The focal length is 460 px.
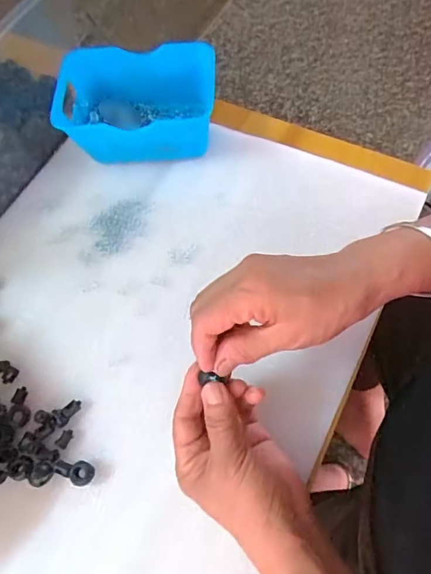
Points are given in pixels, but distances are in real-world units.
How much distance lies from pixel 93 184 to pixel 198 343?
26.3 centimetres

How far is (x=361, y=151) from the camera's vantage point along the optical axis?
0.484 m

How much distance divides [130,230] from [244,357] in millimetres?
211

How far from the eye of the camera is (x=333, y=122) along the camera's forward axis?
3.605 feet

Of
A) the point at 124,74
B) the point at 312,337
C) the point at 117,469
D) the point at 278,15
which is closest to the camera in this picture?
the point at 312,337

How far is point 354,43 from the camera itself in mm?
1179

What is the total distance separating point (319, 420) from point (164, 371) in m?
0.135

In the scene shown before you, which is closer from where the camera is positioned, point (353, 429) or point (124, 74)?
point (124, 74)

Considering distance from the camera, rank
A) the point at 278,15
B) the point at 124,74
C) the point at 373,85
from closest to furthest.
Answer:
the point at 124,74 → the point at 373,85 → the point at 278,15

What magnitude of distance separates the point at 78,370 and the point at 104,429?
0.054 metres

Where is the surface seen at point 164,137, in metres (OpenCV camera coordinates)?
(-0.049, -0.146, 0.456)

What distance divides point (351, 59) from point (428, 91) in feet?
0.705

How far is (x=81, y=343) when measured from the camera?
0.410 metres

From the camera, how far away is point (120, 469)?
0.371 meters

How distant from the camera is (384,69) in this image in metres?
1.154

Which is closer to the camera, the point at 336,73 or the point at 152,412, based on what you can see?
the point at 152,412

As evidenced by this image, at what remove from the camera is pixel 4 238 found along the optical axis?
47.3 cm

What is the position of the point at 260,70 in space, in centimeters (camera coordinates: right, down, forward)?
(11.6, -55.3, 116.9)

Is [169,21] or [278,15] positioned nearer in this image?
[278,15]

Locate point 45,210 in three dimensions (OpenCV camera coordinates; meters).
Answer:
(-0.169, -0.077, 0.481)

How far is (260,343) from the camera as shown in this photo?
11.47 inches

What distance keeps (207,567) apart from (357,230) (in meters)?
0.307

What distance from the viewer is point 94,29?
132.7 cm
